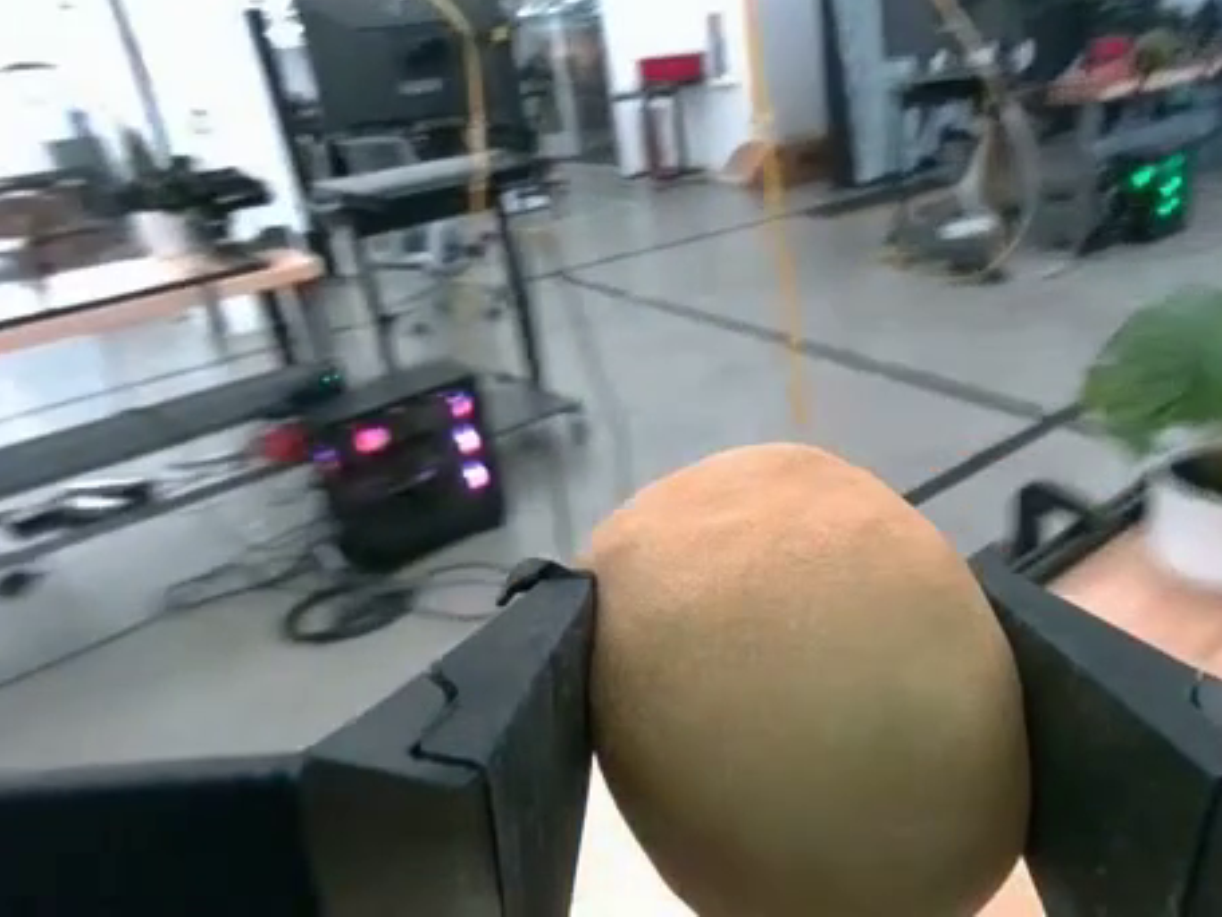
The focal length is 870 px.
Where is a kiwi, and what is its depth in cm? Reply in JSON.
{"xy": [810, 733], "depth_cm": 8.0}
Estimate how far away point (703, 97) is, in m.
6.578
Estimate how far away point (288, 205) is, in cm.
270.6
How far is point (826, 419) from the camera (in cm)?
310.3
